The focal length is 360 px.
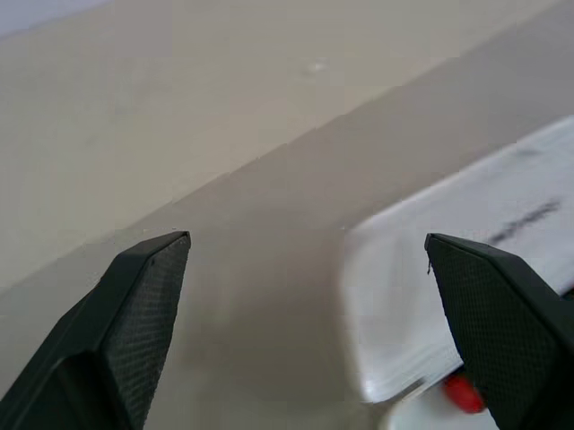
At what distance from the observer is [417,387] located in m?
0.156

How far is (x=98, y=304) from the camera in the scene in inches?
2.47

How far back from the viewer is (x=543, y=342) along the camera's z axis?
6.0 centimetres

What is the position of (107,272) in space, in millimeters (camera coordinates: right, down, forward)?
(-36, 11, 70)

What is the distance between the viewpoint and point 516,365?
6.5 centimetres

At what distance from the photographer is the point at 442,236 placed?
10.3cm

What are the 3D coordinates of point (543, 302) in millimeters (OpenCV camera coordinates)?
(47, 16, 64)

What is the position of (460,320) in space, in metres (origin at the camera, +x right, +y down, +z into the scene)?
(0.042, 0.025, 0.085)

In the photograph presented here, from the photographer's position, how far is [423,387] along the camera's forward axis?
0.157 meters

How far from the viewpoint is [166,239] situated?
9.0 centimetres

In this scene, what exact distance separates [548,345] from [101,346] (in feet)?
0.241

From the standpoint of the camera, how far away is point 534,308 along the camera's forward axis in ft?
0.205

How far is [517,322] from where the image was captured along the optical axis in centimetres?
6.5
